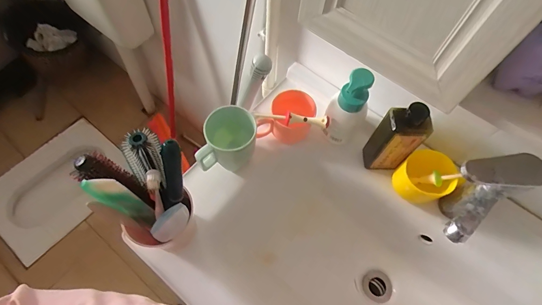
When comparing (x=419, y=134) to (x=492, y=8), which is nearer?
(x=492, y=8)

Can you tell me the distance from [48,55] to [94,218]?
702 mm

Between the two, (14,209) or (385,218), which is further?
(14,209)

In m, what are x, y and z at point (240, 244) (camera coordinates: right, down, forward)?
(-0.060, 0.182, 0.622)

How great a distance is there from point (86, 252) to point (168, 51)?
104.1cm

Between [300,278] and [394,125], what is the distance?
1.275 ft

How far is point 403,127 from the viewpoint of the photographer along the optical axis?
1.508 ft

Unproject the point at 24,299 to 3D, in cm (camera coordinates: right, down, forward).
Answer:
(-17.5, 10.4, 22.4)

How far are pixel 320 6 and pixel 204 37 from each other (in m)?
0.666

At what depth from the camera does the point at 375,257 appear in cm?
66.1

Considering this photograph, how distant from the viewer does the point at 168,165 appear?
0.381 m

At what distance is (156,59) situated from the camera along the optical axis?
1274 millimetres

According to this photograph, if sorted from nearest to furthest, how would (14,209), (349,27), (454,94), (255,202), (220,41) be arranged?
(454,94), (349,27), (255,202), (220,41), (14,209)

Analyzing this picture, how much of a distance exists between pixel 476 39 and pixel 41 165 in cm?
163.2

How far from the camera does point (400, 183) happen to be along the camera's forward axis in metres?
0.525

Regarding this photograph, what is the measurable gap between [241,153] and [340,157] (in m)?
0.200

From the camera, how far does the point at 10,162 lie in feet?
5.308

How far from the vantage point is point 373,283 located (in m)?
0.642

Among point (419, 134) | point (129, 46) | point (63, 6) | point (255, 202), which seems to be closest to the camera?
point (419, 134)

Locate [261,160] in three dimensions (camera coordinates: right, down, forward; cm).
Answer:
(-1.7, 1.5, 58.7)

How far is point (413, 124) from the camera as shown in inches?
17.83

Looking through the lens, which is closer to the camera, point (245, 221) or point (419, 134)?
point (419, 134)

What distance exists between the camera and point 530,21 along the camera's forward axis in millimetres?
253
